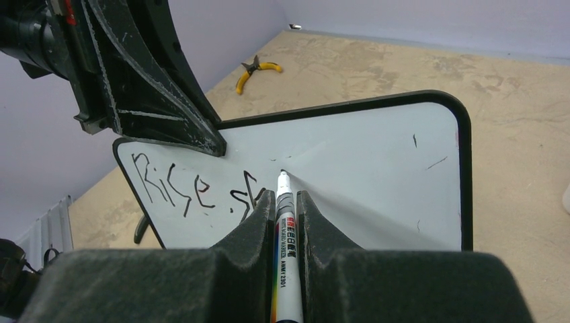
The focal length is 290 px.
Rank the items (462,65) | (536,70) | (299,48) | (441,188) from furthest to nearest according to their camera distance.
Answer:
1. (299,48)
2. (462,65)
3. (536,70)
4. (441,188)

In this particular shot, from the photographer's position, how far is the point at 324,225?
0.365 ft

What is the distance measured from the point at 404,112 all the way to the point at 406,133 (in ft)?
0.04

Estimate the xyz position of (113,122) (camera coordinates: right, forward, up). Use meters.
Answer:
(-0.131, 0.214, 0.031)

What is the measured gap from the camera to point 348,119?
17.0cm

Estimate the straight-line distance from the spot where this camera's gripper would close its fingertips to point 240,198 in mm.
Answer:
97

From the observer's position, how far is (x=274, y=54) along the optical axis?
29.24 inches

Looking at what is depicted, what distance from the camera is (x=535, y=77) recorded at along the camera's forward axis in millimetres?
387

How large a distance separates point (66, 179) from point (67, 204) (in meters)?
0.06

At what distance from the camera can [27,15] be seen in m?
0.20

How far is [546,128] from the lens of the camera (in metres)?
0.34

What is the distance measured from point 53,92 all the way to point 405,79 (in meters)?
0.69

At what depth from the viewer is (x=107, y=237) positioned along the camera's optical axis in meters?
0.53

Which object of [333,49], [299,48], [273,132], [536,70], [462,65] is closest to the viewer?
[273,132]

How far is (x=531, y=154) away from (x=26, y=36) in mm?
479

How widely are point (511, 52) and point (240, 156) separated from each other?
48.2cm

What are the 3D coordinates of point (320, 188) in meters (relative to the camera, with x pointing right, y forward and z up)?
(0.021, 0.199, -0.015)

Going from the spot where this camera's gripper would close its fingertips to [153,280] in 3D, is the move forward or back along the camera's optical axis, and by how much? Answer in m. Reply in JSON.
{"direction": "back", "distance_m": 0.115}

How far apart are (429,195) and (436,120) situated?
0.04 meters

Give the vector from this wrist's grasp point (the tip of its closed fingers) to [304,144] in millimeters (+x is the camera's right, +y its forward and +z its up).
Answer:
(11, 42, 40)

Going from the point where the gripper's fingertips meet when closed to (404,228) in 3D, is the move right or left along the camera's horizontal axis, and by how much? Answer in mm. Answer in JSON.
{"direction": "right", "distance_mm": 75}

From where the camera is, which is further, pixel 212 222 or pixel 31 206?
pixel 31 206

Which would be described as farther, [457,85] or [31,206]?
[31,206]

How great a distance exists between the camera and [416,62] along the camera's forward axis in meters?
0.50

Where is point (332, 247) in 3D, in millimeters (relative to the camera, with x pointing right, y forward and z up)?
(13, 89, -25)

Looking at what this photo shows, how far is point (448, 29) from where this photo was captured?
508mm

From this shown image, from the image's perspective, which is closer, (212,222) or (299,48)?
(212,222)
